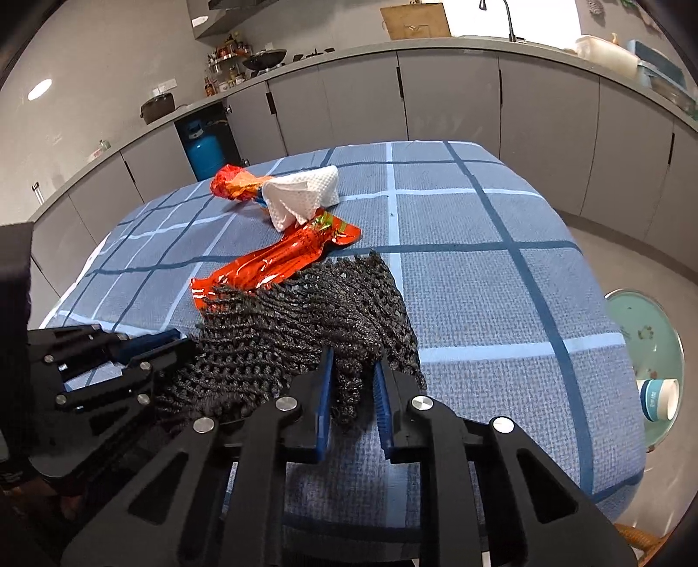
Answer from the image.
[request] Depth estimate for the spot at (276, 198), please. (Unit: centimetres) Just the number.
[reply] 22.8
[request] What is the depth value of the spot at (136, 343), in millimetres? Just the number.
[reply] 136
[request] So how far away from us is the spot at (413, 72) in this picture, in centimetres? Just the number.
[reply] 84.1
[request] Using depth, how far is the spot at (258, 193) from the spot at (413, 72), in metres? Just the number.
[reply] 1.035
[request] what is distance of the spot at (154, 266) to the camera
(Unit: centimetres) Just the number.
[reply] 30.2
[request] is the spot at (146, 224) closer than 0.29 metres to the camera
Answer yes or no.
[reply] no
